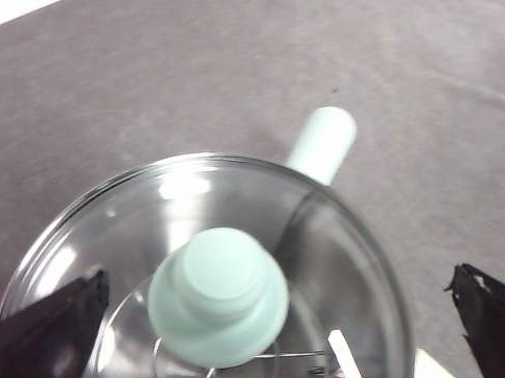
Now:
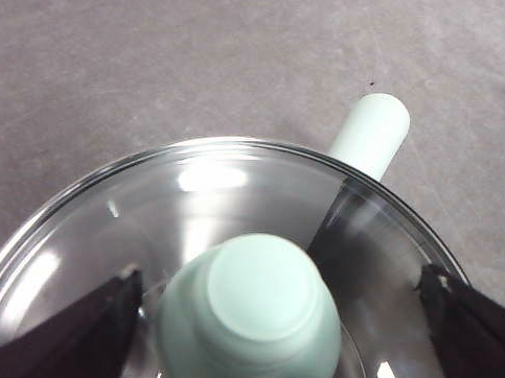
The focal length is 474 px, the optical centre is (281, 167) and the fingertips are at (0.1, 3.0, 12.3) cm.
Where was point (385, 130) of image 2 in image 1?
[330, 139]
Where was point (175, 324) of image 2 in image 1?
[163, 297]
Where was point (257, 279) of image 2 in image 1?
[218, 258]
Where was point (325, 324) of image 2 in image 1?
[270, 286]
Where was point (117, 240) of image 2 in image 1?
[116, 241]
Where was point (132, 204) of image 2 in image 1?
[125, 211]
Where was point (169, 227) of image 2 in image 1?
[156, 228]
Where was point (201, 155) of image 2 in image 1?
[177, 169]
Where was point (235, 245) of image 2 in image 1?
[202, 237]
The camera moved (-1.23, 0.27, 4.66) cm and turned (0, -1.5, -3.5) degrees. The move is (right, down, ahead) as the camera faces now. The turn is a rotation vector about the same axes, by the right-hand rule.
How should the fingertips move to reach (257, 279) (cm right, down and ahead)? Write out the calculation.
Match in image 1: (218, 258)
Lens distortion: small
Corrected for the turn = (218, 258) rotated by (0, 1.5, 3.5) degrees = (225, 254)
Disparity in x = 225 - 257 = -32 px
Pixels from centre = 225 - 281 = -56 px
Depth = (focal length × move right - pixels from centre × move ahead) / disparity = (474 × (-1.23) - (-56) × 4.66) / (-32) = (-583.02 - (-260.96)) / (-32) = -322.06 / (-32) = 10.1 cm
Right of the camera = (x - centre x) × depth / focal length = (257 - 281) × 10.1 / 474 = -0.5 cm
Down from the camera = (y - centre y) × depth / focal length = (279 - 167) × 10.1 / 474 = 2.4 cm
From the fingertips = (right, down, depth) - fingertips = (-0.5, 2.4, 10.1) - (0.1, 3.0, 12.3) = (-0.6, -0.6, -2.2) cm
If I closed now, would that point be between the fingertips? maybe
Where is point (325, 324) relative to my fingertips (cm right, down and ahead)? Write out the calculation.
Match in image 1: (270, 286)
Lens distortion: small
Corrected for the turn = (270, 286) rotated by (0, 1.5, 3.5) degrees = (275, 285)
Disparity in x = 275 - 325 = -50 px
Pixels from centre = 275 - 281 = -6 px
Depth = (focal length × move right - pixels from centre × move ahead) / disparity = (474 × (-1.23) - (-6) × 4.66) / (-50) = (-583.02 - (-27.96)) / (-50) = -555.06 / (-50) = 11.1 cm
Right of the camera = (x - centre x) × depth / focal length = (325 - 281) × 11.1 / 474 = 1.0 cm
Down from the camera = (y - centre y) × depth / focal length = (324 - 167) × 11.1 / 474 = 3.7 cm
From the fingertips = (right, down, depth) - fingertips = (1.0, 3.7, 11.1) - (0.1, 3.0, 12.3) = (0.9, 0.7, -1.2) cm
If I closed now, would that point be between the fingertips? yes
